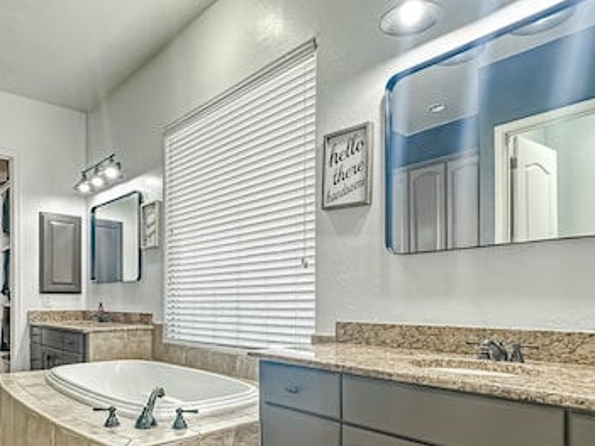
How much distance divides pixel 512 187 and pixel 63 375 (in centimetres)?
238

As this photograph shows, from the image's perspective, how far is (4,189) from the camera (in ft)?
14.6

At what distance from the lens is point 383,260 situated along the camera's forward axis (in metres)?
2.07

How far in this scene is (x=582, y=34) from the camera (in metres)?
1.66

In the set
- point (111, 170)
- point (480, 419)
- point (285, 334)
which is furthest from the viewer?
point (111, 170)

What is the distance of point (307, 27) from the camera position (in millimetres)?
2584

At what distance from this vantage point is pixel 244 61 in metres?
2.95

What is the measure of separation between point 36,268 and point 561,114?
13.6ft

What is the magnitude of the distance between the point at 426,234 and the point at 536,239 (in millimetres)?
397

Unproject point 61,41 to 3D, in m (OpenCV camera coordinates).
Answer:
(-1.73, -1.30, 3.50)

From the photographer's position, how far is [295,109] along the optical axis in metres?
2.61

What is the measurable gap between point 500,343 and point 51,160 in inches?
167

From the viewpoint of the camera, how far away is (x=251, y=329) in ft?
8.84

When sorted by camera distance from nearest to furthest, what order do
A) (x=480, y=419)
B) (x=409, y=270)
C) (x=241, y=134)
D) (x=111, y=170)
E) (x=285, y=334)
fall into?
1. (x=480, y=419)
2. (x=409, y=270)
3. (x=285, y=334)
4. (x=241, y=134)
5. (x=111, y=170)

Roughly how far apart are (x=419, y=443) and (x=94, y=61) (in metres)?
3.71

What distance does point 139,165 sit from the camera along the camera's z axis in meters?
3.84

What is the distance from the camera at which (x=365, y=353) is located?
5.71 ft

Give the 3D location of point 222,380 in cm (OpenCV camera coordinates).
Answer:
(-41, 88, 249)

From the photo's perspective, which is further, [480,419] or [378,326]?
[378,326]

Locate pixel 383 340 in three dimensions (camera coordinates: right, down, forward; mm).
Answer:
(352, 499, 1995)

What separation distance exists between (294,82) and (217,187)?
0.82 meters

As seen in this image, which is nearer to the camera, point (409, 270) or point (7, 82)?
point (409, 270)
